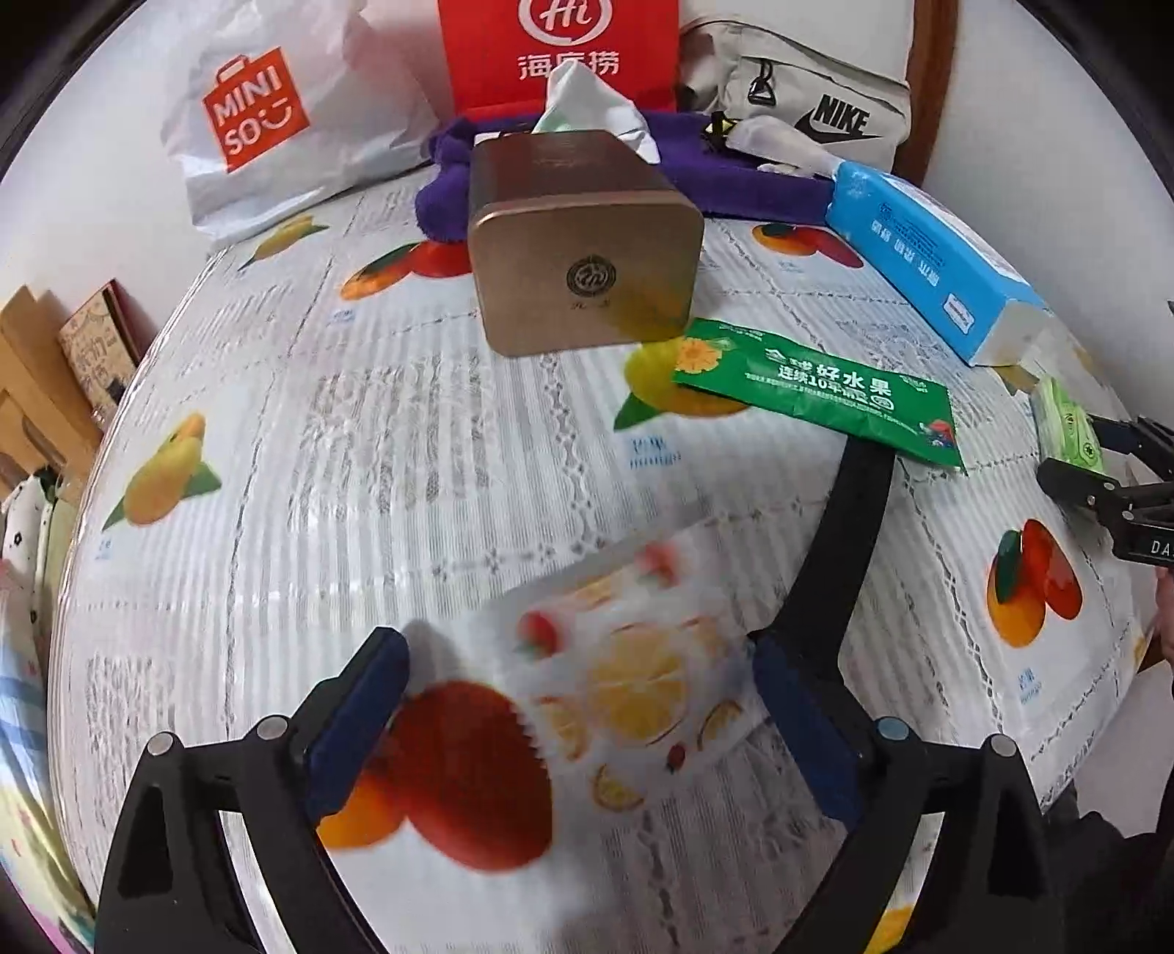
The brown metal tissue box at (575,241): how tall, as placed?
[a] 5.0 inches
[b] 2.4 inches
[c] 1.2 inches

b

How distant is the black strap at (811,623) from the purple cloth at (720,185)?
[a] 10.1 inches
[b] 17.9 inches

a

